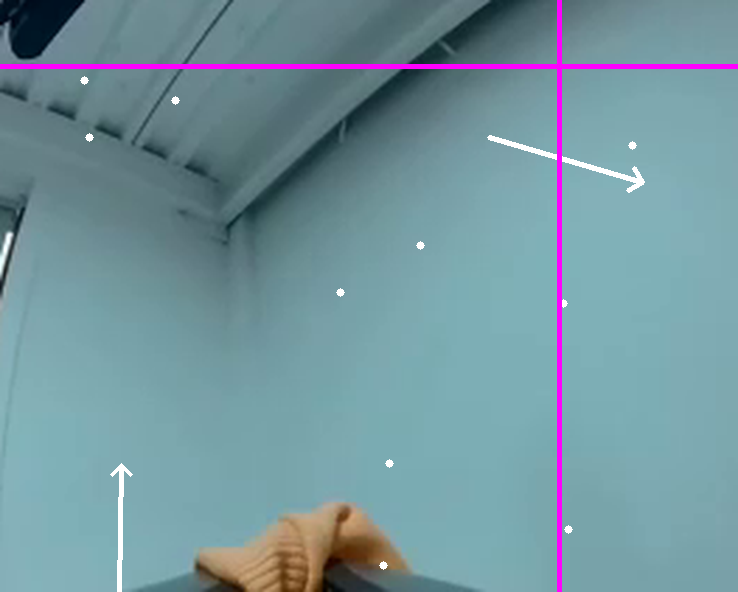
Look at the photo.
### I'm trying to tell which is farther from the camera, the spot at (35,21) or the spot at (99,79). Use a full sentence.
As for the spot at (35,21) and the spot at (99,79), the farther away is the spot at (99,79).

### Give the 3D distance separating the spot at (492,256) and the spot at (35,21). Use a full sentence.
The distance of the spot at (492,256) from the spot at (35,21) is about 1.12 metres.

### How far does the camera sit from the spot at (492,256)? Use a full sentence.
The camera is separated from the spot at (492,256) by 1.19 metres.

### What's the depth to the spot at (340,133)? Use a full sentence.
Looking through the camera, the spot at (340,133) is about 1.82 metres away.

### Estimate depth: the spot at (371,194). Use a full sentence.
Judging by eye, the spot at (371,194) is 1.59 metres from the camera.

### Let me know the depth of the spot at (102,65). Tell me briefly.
The depth of the spot at (102,65) is 1.43 metres.

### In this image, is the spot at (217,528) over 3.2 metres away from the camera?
nope

